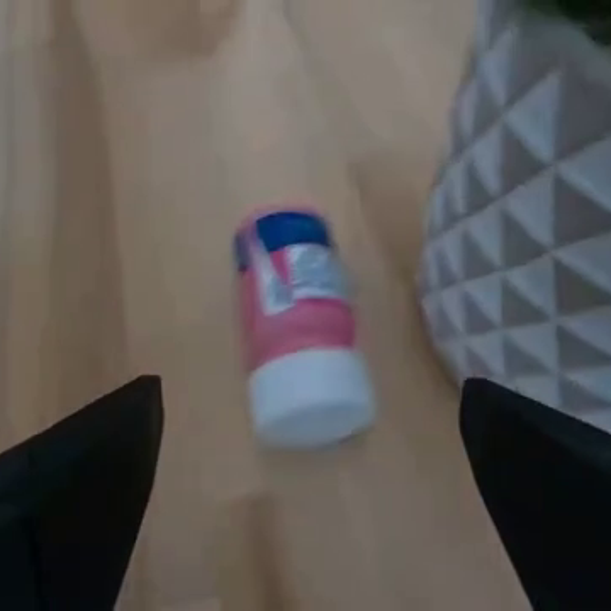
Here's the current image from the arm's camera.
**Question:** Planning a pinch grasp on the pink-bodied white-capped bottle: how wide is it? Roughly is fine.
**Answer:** ~3 cm

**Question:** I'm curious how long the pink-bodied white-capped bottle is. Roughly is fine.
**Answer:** ~8 cm

